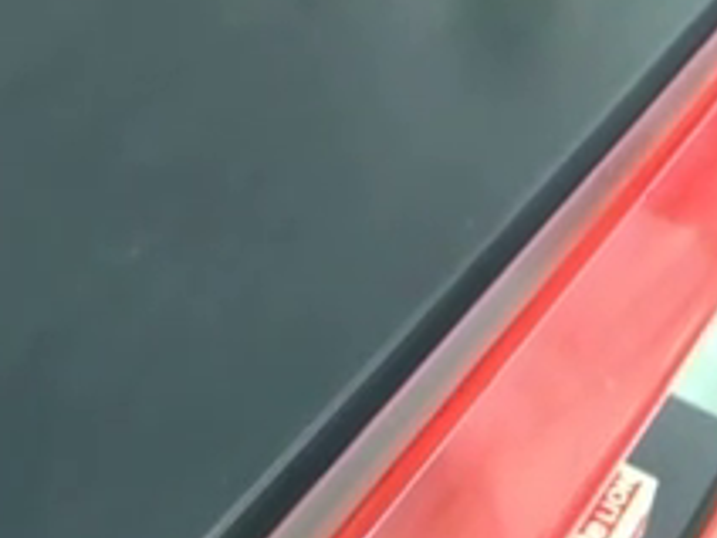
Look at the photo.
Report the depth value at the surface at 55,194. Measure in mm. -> 189
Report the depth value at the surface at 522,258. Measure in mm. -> 181
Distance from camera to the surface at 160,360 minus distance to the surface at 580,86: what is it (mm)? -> -46
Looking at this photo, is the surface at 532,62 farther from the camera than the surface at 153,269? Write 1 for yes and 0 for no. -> 1
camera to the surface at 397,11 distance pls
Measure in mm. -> 228
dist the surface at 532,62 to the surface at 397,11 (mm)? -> 31
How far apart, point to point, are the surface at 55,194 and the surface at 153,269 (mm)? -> 26
